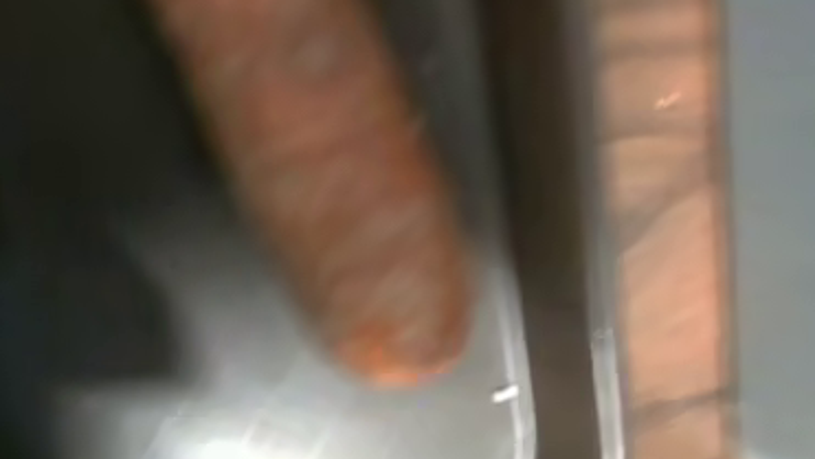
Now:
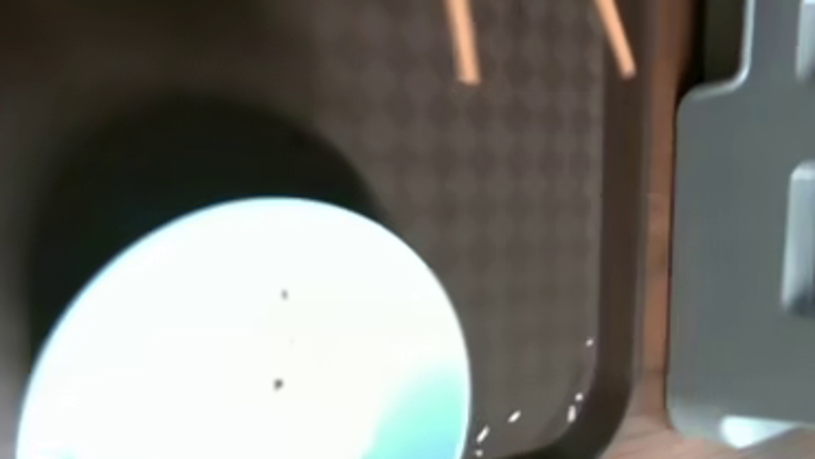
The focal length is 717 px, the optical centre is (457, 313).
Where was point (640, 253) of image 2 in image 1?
[594, 190]
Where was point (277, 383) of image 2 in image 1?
out of view
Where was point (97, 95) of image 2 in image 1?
out of view
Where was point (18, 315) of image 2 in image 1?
out of view
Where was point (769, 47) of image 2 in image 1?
out of view
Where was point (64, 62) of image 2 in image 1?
out of view
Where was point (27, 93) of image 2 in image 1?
out of view
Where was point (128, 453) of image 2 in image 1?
out of view
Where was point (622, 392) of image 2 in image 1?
out of view
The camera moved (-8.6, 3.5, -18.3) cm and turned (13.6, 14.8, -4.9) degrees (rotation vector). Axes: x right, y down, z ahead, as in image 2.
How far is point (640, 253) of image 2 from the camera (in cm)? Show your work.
In image 1: (594, 190)
Lens distortion: small
Without the rotation = (594, 190) rotated by (-13.6, -14.8, 4.9) degrees = (408, 367)
Shift in x = 408 − 640 = -232 px
Pixels from centre = 408 − 457 = -49 px
Depth = (focal length × move right − pixels from centre × move ahead) ÷ shift = (717 × (-8.6) − (-49) × (-18.3)) ÷ (-232) = (-6166.2 − 896.7) ÷ (-232) = -7062.9 ÷ (-232) = 30.4 cm
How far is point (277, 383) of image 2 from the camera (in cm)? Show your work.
In image 1: out of view, so can't triangulate
Estimated depth ≈ 22.6 cm
